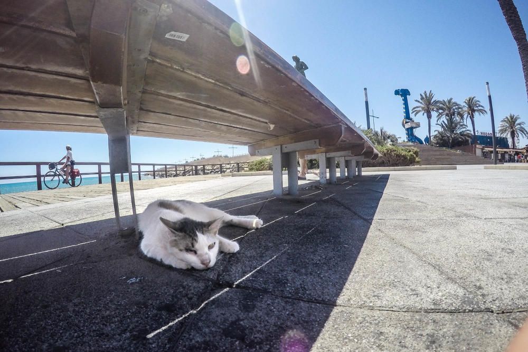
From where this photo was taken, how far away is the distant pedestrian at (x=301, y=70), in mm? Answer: 3778 millimetres
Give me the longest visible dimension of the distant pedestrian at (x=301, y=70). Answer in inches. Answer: 70.0 inches
